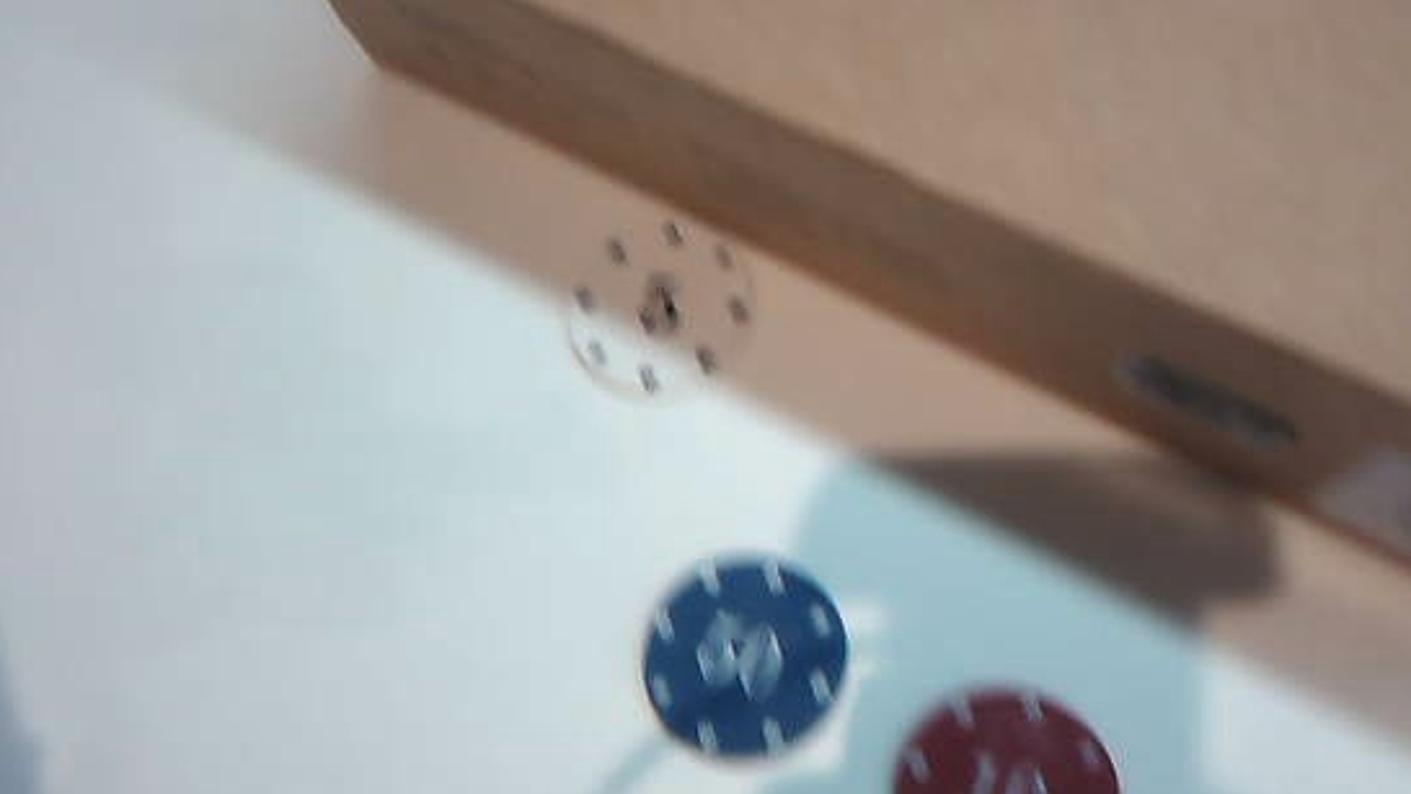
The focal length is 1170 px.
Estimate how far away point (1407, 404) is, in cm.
15.4
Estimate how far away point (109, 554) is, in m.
0.24
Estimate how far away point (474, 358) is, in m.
0.25
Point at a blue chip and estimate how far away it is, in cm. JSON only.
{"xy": [745, 647], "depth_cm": 22.1}
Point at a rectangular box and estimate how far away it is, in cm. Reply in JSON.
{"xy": [1233, 171], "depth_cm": 16.5}
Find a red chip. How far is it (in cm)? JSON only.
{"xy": [1003, 784], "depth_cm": 20.9}
